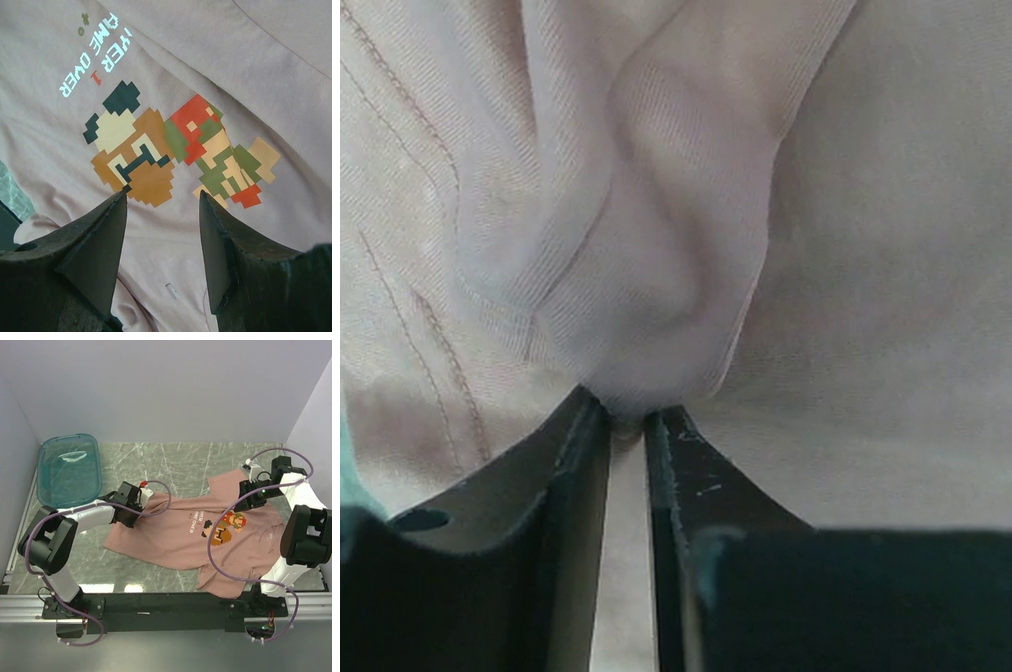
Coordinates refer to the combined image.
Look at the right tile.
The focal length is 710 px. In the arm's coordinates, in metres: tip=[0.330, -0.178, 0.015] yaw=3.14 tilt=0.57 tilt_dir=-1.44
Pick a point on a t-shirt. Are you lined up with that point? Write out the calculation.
T-shirt: pixel (948, 231)
Where the gripper would land: (627, 392)
Error right in the image ≈ 0.062 m
Error up in the image ≈ 0.036 m
Image right, in the arm's axes = (cos(yaw), sin(yaw)) = (cos(3.14), sin(3.14)) = (-1.000, 0.002)
Image up, in the arm's axes = (-sin(yaw), cos(yaw)) = (-0.002, -1.000)
Move = error right * image right + error up * image up = 0.062 * (-1.000, 0.002) + 0.036 * (-0.002, -1.000) = (-0.062, -0.036) m
Goal = tip + move = (0.330, -0.178) + (-0.062, -0.036) = (0.268, -0.214) m
Distance to move = sqrt((-0.062)^2 + (-0.036)^2) = 0.072 m
Lined up (within 0.02 m)? 0.072 >= 0.02, so no
